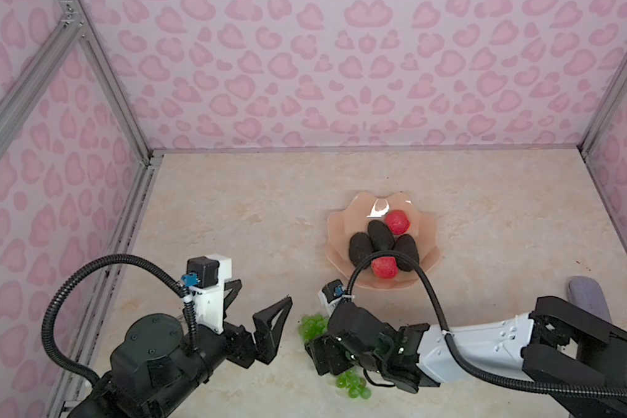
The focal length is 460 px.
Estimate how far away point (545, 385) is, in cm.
47.5
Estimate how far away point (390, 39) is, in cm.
103.2
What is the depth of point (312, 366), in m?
0.87
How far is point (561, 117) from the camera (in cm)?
120.3
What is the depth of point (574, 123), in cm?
121.3
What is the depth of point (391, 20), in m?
0.99
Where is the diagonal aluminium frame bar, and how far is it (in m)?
(66, 23), 0.921 m
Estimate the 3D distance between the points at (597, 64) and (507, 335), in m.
0.82
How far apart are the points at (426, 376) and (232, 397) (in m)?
0.40
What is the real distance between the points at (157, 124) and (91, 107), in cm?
18.2
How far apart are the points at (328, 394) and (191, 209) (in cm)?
54.7
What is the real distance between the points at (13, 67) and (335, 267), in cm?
68.3
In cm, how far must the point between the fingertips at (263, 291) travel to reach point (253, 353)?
9.7
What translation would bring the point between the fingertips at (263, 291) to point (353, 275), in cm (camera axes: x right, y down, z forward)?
13.1, -0.1, 12.0
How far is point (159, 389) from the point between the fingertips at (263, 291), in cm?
20.4
